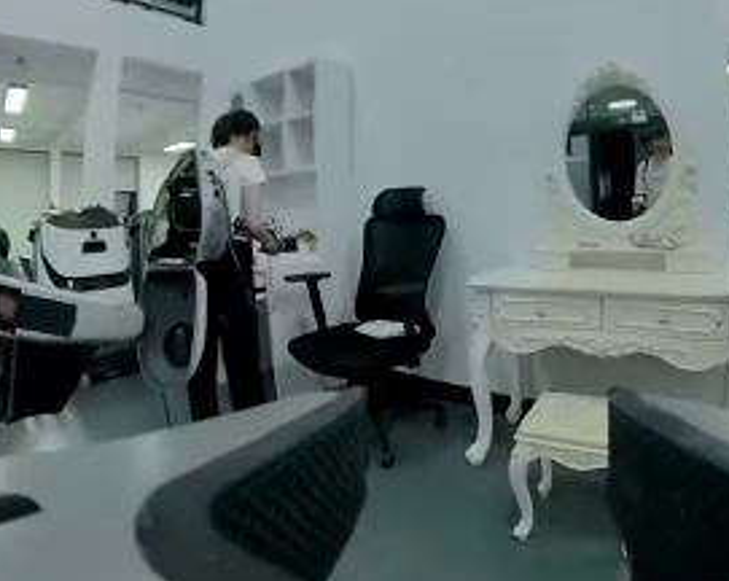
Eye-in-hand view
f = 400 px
Please give distance of point <636, 490> from point <197, 92>. Measure in cm. Leave out the unit.
Answer: 437
Which one is deeper in the image, point <472, 555> or point <636, 490>?
Answer: point <472, 555>
Please compute the straight-line distance between point <563, 512> and point <472, 555>. Measure in cm. Leave out the unit.
Answer: 34
Can you tell how far point <141, 178> is from the camera? Measure in cm. Leave out the unit.
Answer: 458
Compare the depth of point <461, 574> and point <197, 92>; which is closer to the camera?
Answer: point <461, 574>
What distance separates point <329, 90> from point <141, 178>? Measure in cm. Leave out the unit.
Answer: 346
What's the depth to point <329, 90>? Measure in cm. Leave out the unit.
Answer: 208
camera to point <563, 512> distance pls
Measure in cm. Leave out the unit.
Answer: 121
